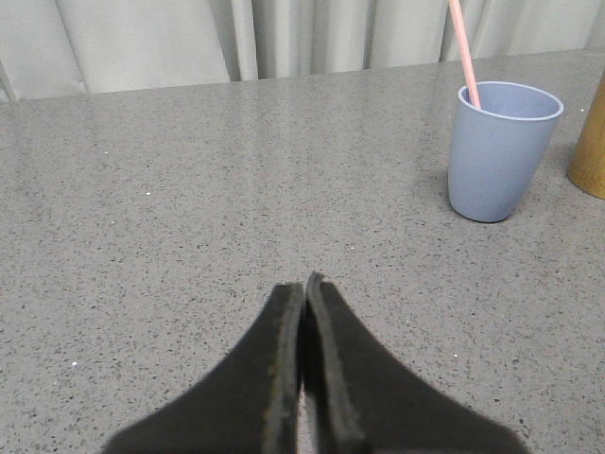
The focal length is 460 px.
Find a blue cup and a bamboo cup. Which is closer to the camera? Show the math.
Blue cup: pixel (501, 139), depth ≈ 35.4 cm
Bamboo cup: pixel (587, 167), depth ≈ 44.6 cm
Compare the depths: 35.4 < 44.6
Closer: blue cup
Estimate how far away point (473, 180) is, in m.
0.388
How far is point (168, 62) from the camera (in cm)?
65.1
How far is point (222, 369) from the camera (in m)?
0.077
